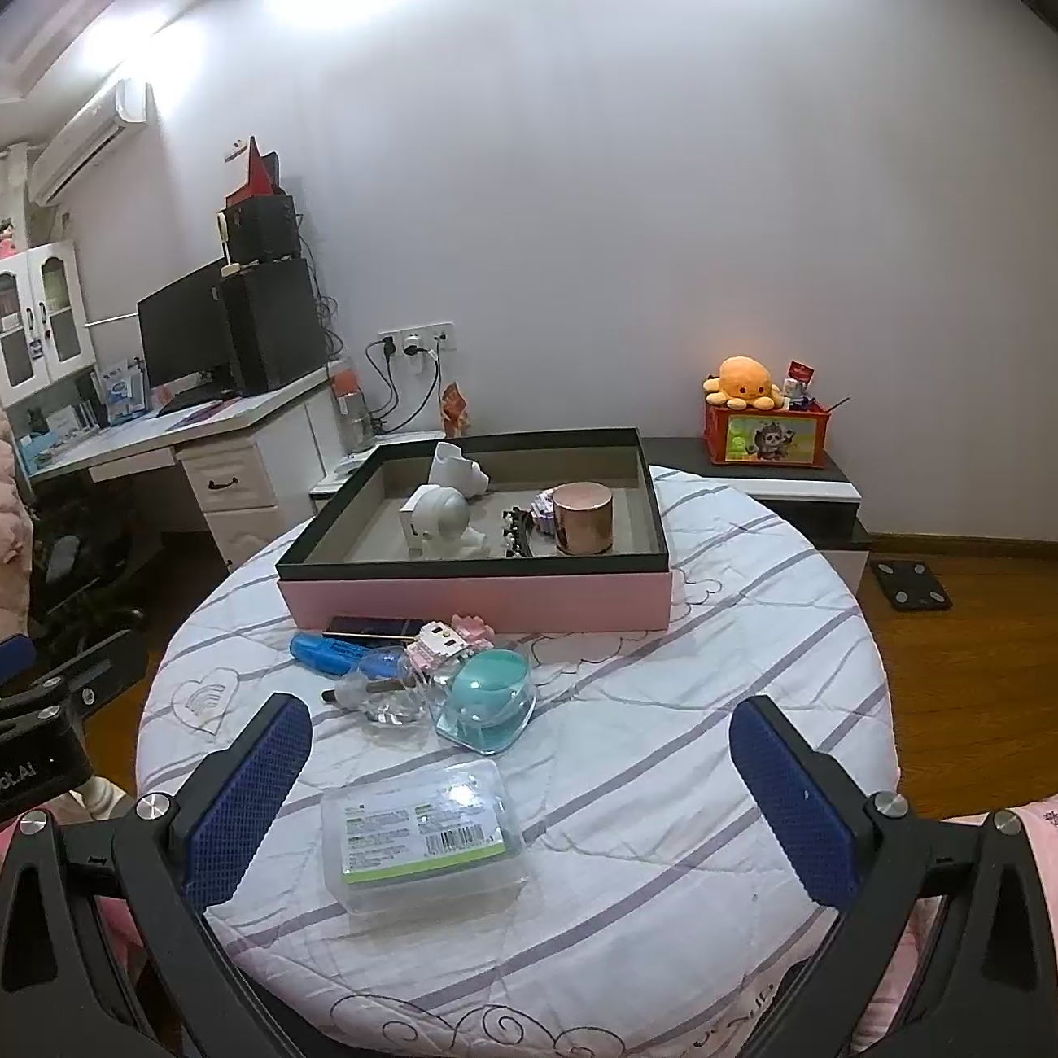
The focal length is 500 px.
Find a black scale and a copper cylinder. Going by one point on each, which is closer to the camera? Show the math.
Black scale: at (910, 587), depth ≈ 127.9 cm
Copper cylinder: at (584, 518), depth ≈ 36.6 cm
Comparison: 36.6 < 127.9
Answer: copper cylinder
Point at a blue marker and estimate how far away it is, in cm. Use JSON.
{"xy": [328, 653], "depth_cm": 32.4}
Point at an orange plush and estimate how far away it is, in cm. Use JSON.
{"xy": [744, 378], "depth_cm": 112.0}
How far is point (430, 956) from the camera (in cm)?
16.4
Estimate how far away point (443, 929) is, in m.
0.175
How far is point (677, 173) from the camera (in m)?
1.013
